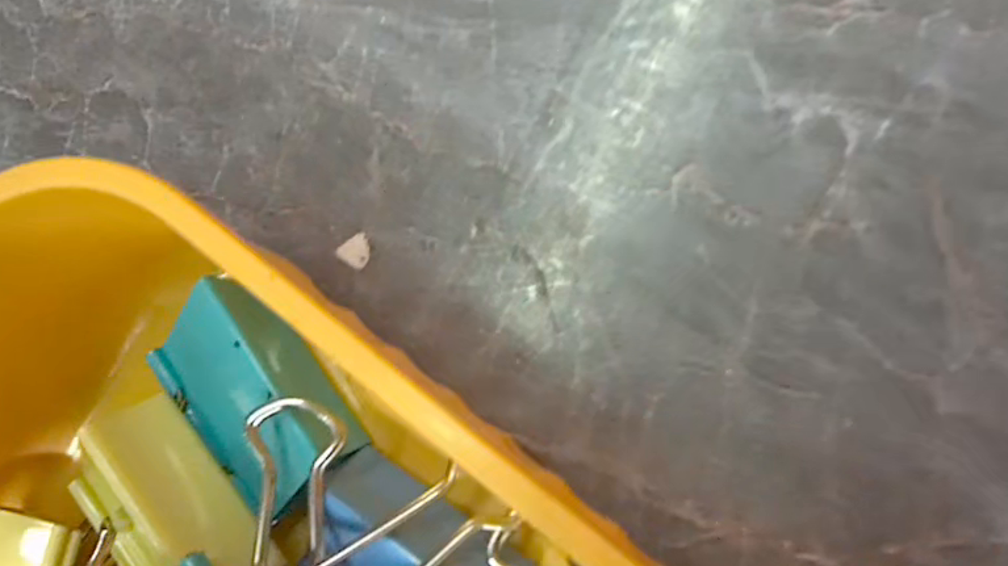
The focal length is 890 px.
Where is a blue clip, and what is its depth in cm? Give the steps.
Position in the image: (233, 357)
Endpoints: (187, 300), (307, 467)
Apparent span = sqrt((307 - 187)^2 + (467 - 300)^2) = 206 px
Real span: about 4.8 cm
Distance from the camera = focal length * real span / apparent span = 890 * 4.8 / 206 = 20.7 cm
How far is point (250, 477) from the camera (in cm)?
21.1
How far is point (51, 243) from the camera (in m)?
0.199
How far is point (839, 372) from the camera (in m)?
0.197
